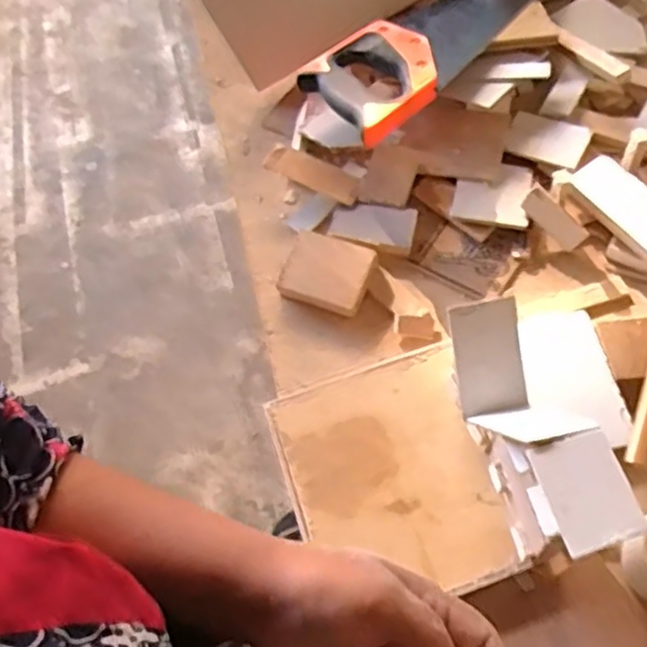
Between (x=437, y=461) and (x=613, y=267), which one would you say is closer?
(x=437, y=461)

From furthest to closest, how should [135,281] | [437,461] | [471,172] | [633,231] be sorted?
[135,281]
[471,172]
[633,231]
[437,461]

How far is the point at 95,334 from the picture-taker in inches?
64.60

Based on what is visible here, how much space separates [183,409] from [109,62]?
1.173 meters

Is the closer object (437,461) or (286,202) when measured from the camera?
(437,461)

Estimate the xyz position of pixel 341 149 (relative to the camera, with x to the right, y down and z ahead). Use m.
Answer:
(0.018, -0.167, 0.651)

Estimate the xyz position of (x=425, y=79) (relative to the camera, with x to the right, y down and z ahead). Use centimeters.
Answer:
(9.3, -22.2, 60.8)

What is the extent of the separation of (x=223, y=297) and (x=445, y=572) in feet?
4.027

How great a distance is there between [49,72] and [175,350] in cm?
112.0

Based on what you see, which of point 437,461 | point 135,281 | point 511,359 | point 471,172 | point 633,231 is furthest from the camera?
point 135,281

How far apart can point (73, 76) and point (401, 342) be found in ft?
6.215

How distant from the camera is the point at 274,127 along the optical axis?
70.1 cm

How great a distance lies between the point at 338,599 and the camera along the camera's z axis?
339mm

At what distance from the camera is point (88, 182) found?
1.929 metres

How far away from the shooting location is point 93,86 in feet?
6.791

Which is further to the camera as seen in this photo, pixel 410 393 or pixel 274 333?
pixel 274 333

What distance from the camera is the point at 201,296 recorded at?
1.647m

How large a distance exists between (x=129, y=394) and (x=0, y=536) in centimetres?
130.3

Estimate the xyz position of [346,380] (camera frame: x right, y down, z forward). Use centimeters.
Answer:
(1.9, 4.4, 54.3)

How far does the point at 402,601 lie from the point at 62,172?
1821 millimetres

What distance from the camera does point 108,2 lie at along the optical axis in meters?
2.260

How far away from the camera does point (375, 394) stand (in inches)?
20.98

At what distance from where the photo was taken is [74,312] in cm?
167.9
